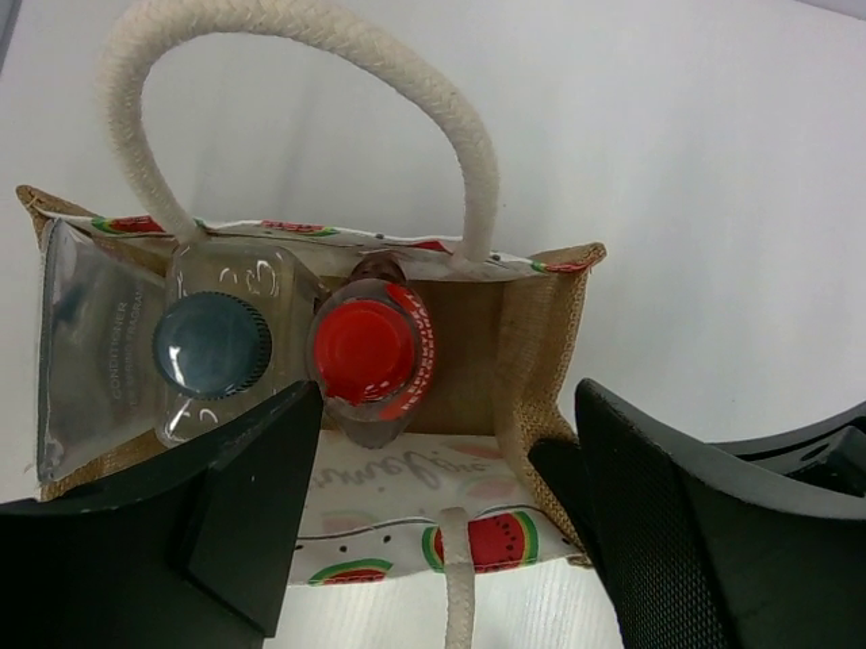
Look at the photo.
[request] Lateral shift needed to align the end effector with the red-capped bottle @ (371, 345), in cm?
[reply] For the red-capped bottle @ (371, 345): 2.0cm to the left.
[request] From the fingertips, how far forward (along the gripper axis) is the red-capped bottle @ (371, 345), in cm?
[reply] Estimated 0.7cm.
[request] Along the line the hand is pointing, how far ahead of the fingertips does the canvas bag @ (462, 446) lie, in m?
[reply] 0.059m from the fingertips.
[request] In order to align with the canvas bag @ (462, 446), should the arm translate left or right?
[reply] That's right.
